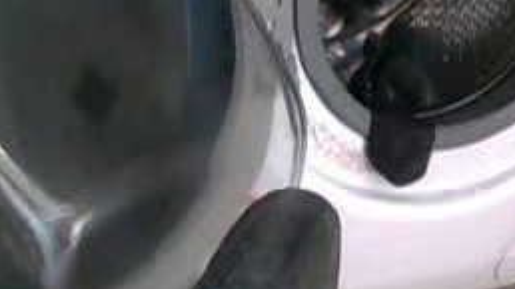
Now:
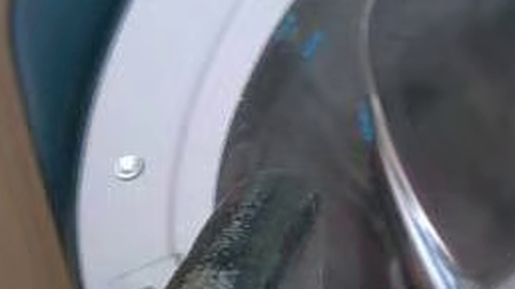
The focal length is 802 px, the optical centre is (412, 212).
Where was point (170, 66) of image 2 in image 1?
out of view
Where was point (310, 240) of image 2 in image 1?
on the gripper
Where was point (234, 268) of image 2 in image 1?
on the gripper
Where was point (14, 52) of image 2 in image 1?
out of view
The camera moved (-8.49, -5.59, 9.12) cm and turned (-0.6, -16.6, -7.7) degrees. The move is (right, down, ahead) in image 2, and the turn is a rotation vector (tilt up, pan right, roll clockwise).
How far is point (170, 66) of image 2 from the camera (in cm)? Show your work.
Match in image 1: out of view, so can't triangulate
Estimated depth ≈ 32.8 cm
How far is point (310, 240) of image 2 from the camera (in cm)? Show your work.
Match in image 1: it moves with the camera, so can't triangulate
Estimated depth ≈ 8.4 cm
